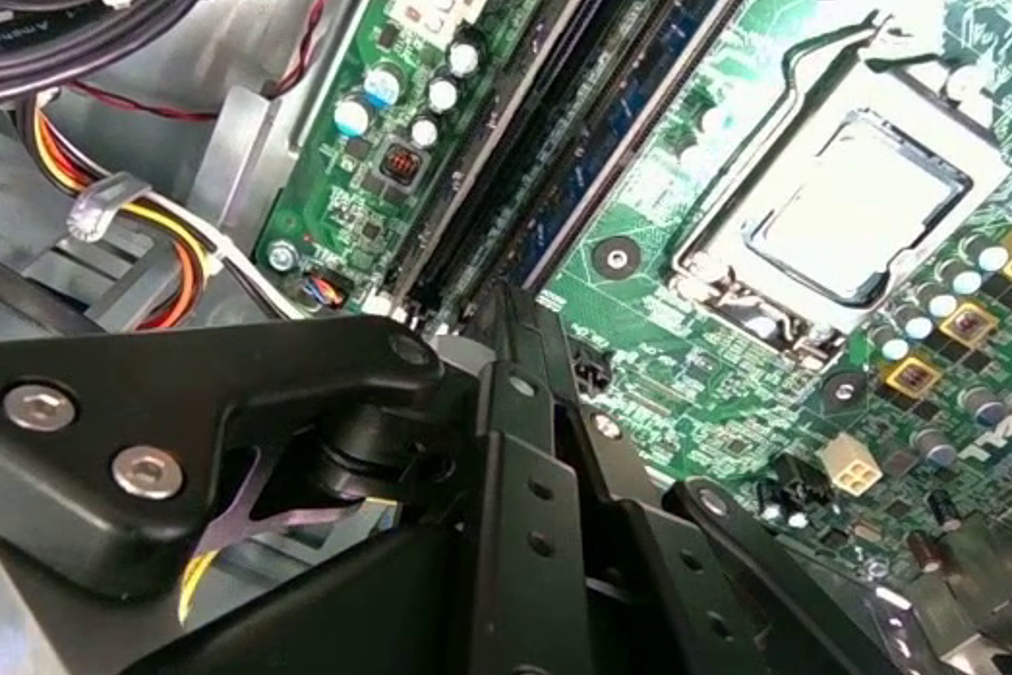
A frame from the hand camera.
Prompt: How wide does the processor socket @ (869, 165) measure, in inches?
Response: The physical width of the processor socket @ (869, 165) comes out to 2.1 inches.

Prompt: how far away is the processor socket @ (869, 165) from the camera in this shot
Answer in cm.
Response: The processor socket @ (869, 165) is at a depth of 17.0 centimetres.

